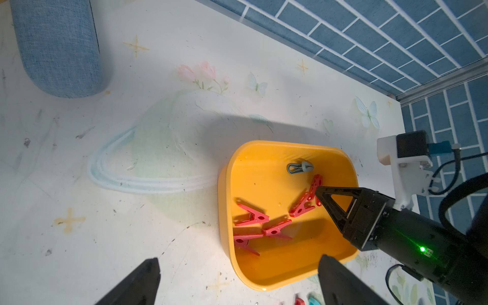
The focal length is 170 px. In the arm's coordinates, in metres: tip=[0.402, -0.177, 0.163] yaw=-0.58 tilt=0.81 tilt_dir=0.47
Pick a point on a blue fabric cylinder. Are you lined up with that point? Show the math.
Blue fabric cylinder: at (58, 47)
Spot straight below the gripper: (186, 226)
Error right in the picture: about -0.139 m
Error up in the picture: about 0.170 m
Picture right, in the arm's axes = (cos(yaw), sin(yaw)) = (cos(-0.58), sin(-0.58)) = (0.836, -0.548)
Picture up, in the arm's axes = (-sin(yaw), cos(yaw)) = (0.548, 0.836)
Move = error right * picture right + error up * picture up = -0.139 * (0.836, -0.548) + 0.170 * (0.548, 0.836) = (-0.023, 0.218) m
Target = tip + move = (0.402, -0.177) + (-0.023, 0.218) = (0.379, 0.041) m
Distance to move = sqrt((-0.023)^2 + 0.218^2) = 0.219 m
Lined up (within 0.02 m)? 0.219 >= 0.02, so no
